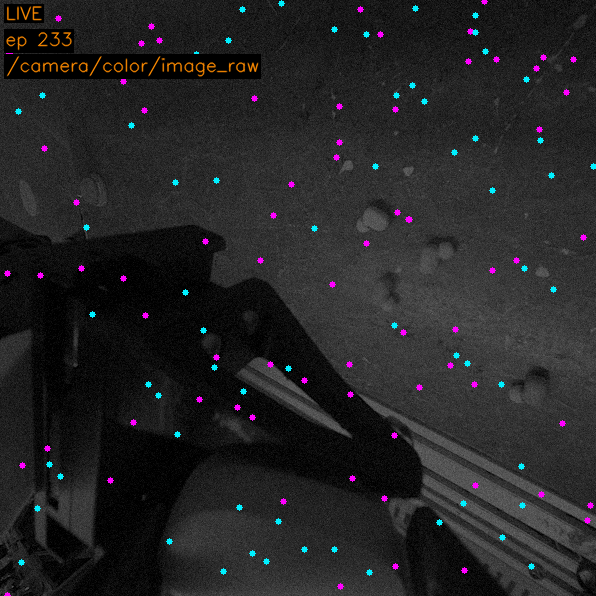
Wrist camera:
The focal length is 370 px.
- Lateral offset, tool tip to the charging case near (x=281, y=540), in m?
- Left: 0.001 m.
